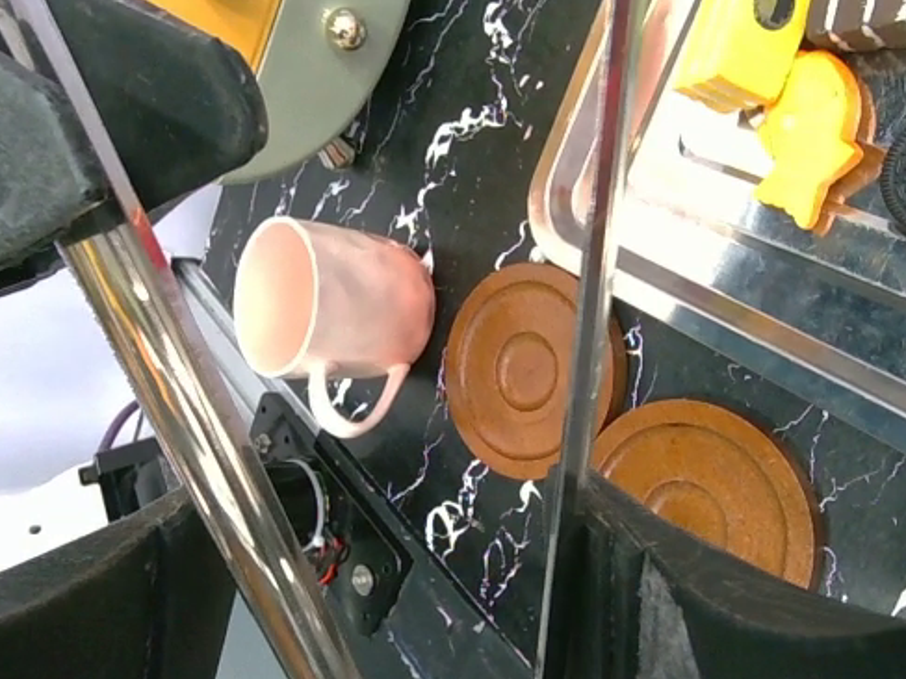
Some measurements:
Measured at the fingertips, my distance to the yellow sweet located at (808,130) is 21.3cm.
The left/right displacement of the pink cup located at (333,301) relative to the tool tip is 4.1cm to the left.
The left/right gap between the gripper fingers and the brown saucer located at (511,340) measures 5.0cm to the right.
